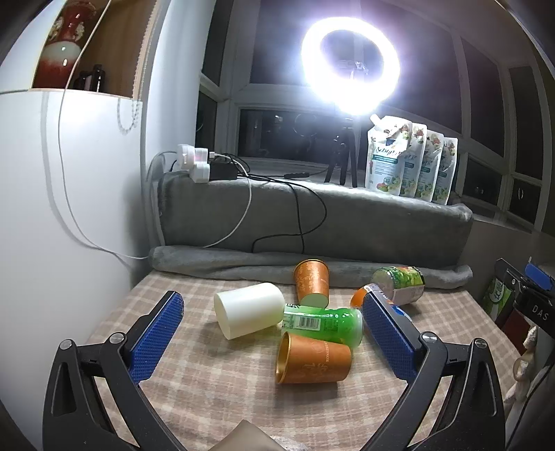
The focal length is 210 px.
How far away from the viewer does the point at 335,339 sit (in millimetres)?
255

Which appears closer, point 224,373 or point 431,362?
point 431,362

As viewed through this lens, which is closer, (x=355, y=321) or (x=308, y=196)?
(x=355, y=321)

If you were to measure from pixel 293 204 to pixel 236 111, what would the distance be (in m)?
0.89

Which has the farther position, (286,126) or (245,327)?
(286,126)

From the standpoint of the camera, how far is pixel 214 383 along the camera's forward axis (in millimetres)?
212

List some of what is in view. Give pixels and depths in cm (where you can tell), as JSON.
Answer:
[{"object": "green bottle", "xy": [323, 324], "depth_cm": 26.7}, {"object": "grey blanket roll", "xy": [222, 264], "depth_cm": 43.2}, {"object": "white cup", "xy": [248, 309], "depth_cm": 27.9}, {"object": "white cabinet", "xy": [62, 208]}, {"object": "orange paper cup", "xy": [312, 359], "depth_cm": 20.8}]

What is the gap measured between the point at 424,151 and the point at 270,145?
0.84 metres

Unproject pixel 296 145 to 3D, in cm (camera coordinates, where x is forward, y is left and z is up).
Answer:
(114.1, -12.8, 48.0)

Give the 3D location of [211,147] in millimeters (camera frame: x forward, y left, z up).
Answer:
(1044, 330, 444)

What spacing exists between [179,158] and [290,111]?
87.2cm

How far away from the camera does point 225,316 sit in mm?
270

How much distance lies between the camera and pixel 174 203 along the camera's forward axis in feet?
1.45

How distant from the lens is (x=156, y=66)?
0.34m

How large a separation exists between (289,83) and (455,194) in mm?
1326

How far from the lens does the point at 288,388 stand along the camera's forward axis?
0.22 m

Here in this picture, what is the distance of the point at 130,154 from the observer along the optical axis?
14.70 inches

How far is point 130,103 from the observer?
0.32 m
